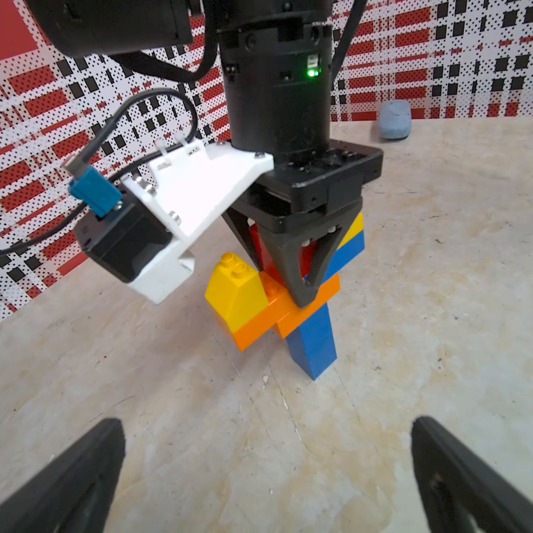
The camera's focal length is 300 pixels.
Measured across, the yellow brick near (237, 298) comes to 1.5 in.
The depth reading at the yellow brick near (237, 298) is 7.3 in.
